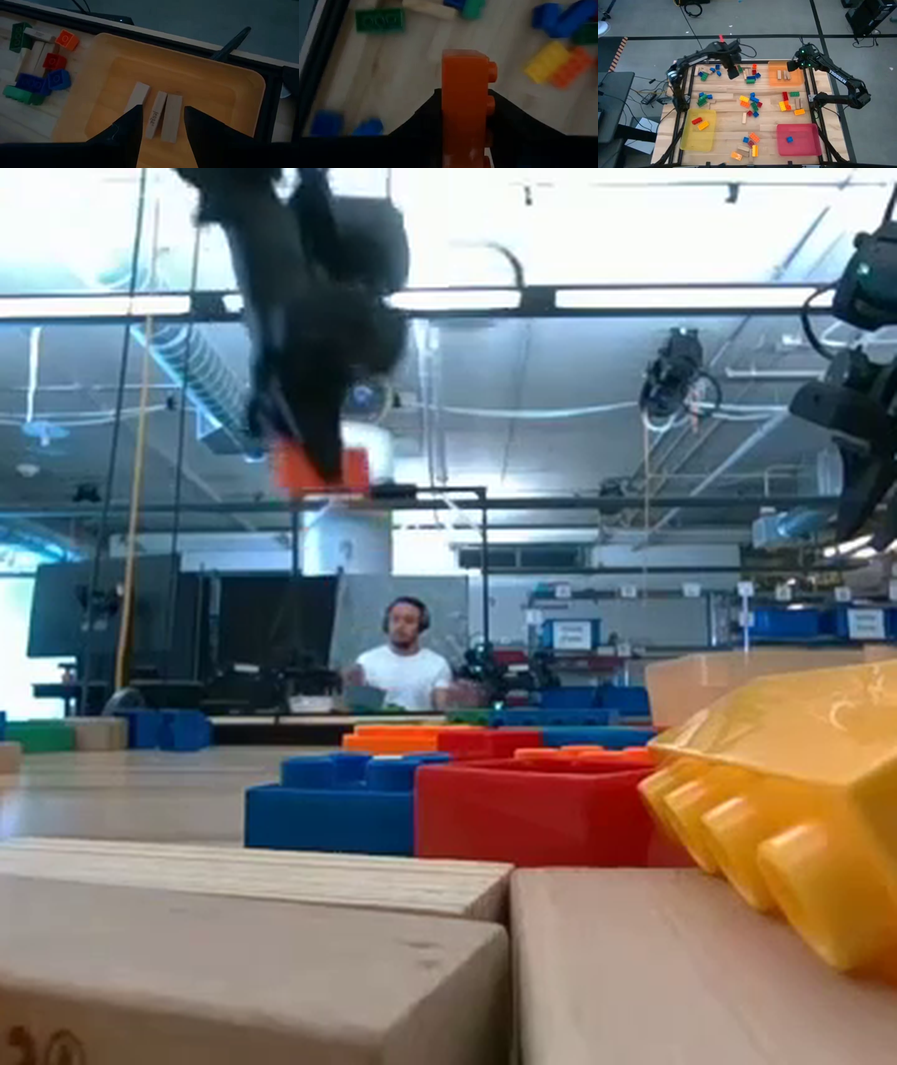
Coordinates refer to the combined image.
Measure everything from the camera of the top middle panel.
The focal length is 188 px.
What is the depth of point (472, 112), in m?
0.082
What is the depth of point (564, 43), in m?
0.289
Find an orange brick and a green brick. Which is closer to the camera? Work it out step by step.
Orange brick: at (463, 94), depth ≈ 8.1 cm
Green brick: at (380, 20), depth ≈ 25.4 cm
Depths: 8.1 < 25.4
Closer to the camera: orange brick
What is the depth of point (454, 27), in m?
0.281
